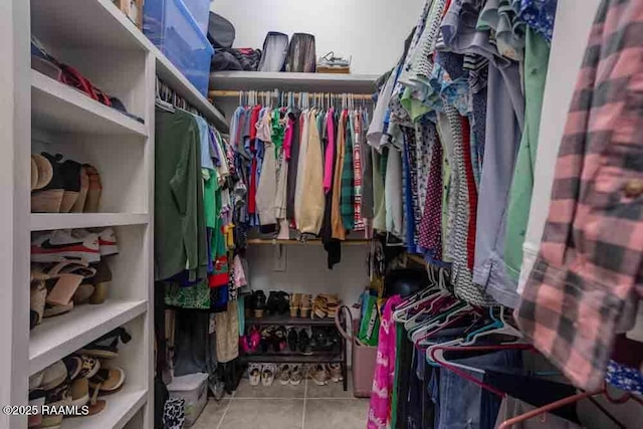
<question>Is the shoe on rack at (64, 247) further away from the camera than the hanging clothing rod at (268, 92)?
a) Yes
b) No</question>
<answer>b</answer>
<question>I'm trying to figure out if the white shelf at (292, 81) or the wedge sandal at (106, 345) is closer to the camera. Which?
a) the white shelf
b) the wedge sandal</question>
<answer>b</answer>
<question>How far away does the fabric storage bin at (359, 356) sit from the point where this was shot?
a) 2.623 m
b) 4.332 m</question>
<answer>a</answer>
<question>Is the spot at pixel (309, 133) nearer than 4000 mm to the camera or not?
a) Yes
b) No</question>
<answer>a</answer>
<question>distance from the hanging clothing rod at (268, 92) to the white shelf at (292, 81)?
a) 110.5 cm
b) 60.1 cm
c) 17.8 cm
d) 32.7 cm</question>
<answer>c</answer>
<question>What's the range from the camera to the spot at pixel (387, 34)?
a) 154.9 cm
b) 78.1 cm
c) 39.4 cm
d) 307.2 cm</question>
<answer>d</answer>
